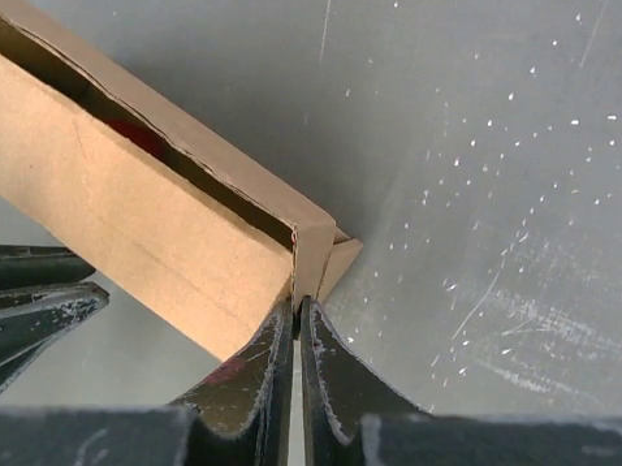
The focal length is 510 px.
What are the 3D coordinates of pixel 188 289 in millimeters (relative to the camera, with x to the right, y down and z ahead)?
(-42, 19, 175)

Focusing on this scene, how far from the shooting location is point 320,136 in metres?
0.261

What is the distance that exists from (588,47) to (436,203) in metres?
0.098

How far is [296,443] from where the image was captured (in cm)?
26.9

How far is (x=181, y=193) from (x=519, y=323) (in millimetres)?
170

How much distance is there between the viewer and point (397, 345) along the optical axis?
0.838ft

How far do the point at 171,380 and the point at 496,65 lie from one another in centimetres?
23.6

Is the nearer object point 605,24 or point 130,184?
point 130,184

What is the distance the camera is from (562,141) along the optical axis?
23.6 centimetres

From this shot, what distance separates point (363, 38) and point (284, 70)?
1.70 inches

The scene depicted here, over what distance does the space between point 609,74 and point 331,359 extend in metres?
0.210

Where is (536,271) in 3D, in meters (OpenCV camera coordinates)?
(0.107, 0.018, 0.240)

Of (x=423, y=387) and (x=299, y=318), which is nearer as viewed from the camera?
(x=299, y=318)

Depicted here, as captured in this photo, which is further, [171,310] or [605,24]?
[605,24]

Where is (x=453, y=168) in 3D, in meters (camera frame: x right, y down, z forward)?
(0.069, -0.031, 0.247)

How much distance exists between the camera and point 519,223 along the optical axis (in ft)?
0.791

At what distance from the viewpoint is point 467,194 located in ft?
0.806

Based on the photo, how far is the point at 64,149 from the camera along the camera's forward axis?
184mm

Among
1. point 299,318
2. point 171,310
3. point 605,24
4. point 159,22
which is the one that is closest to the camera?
point 299,318

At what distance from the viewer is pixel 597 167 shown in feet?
0.764

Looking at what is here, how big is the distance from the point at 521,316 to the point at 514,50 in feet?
0.414

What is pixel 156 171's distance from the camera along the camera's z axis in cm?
17.5

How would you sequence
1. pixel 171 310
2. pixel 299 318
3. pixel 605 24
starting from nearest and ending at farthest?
pixel 299 318
pixel 171 310
pixel 605 24
